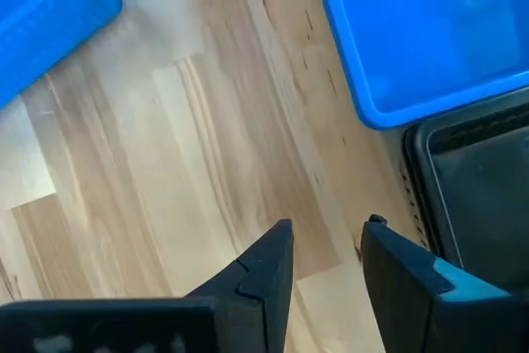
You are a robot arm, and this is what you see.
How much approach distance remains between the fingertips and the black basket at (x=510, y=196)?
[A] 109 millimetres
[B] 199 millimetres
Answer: A
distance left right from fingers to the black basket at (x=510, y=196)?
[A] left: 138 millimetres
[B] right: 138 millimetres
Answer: B
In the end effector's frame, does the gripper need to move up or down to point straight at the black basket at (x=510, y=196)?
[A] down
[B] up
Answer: A
